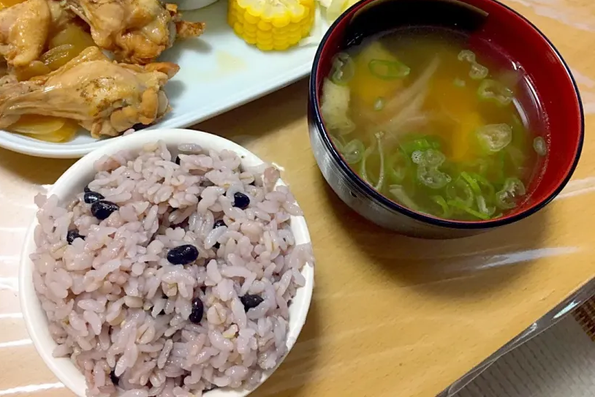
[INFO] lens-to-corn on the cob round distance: 0.392 m.
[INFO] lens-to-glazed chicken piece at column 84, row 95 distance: 0.348 m.
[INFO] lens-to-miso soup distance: 0.355 m.
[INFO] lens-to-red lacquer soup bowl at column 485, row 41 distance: 0.359 m.
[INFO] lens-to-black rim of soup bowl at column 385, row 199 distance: 0.303 m.
